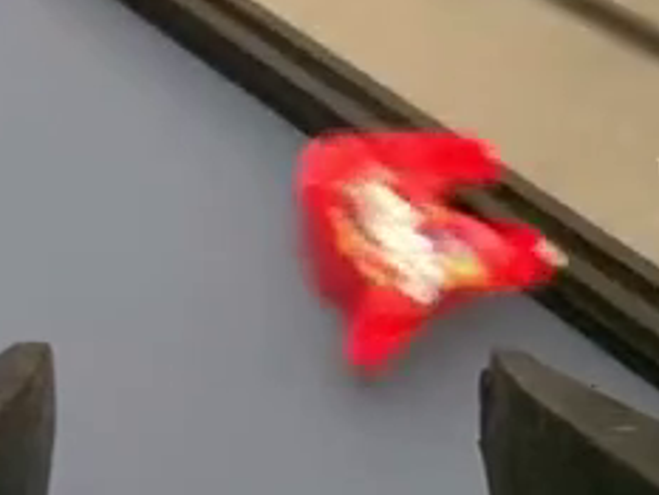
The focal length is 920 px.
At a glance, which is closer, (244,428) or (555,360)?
(244,428)

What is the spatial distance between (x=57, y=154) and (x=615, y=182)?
4.126ft

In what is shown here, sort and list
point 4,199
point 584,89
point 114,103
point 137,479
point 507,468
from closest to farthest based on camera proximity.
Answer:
point 507,468, point 137,479, point 4,199, point 114,103, point 584,89

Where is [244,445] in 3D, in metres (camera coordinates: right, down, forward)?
(-0.023, 0.052, 0.240)

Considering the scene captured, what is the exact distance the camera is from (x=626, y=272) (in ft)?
0.868

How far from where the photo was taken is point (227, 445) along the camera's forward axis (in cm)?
24.0

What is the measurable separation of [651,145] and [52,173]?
134.3 cm

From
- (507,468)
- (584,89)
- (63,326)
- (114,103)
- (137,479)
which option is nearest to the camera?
(507,468)

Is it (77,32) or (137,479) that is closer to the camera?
(137,479)

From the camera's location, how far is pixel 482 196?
0.273 metres

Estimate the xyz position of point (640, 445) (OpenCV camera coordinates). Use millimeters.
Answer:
(27, 17, 85)

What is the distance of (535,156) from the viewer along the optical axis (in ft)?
4.781

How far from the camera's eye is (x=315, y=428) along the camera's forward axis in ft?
0.805

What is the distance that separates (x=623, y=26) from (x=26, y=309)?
1567 millimetres

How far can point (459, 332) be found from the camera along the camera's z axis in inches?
10.50

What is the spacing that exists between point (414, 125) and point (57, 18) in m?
0.142

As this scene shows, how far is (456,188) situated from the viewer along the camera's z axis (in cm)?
26.9

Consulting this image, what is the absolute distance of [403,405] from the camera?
0.252 meters

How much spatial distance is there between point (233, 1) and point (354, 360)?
0.138m

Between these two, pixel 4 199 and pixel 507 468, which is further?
pixel 4 199

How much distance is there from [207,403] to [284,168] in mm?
86

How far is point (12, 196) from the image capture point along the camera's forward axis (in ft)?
0.918

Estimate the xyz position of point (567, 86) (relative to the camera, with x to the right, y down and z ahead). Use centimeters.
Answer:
(37.7, -26.3, 155.4)
